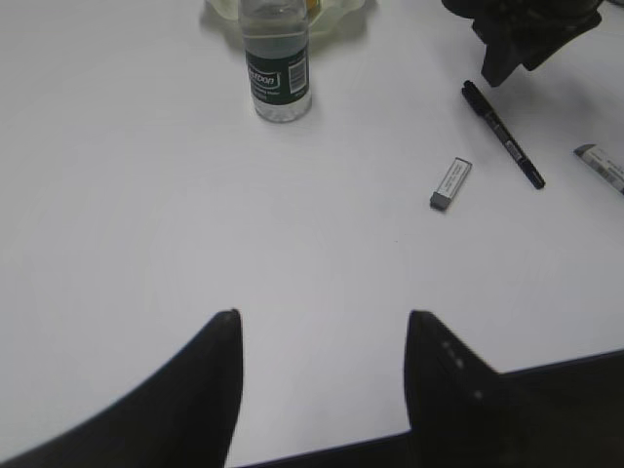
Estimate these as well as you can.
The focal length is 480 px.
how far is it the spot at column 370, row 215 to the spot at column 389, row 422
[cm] Around 16.5 cm, point to point.
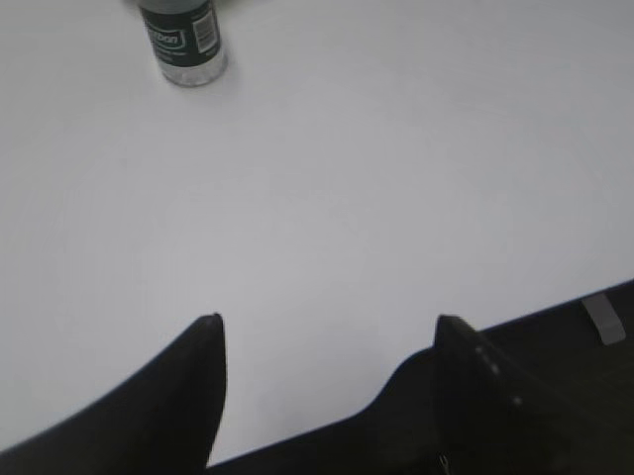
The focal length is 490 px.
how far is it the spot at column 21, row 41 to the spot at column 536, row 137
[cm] Around 46.2 cm, point to point.
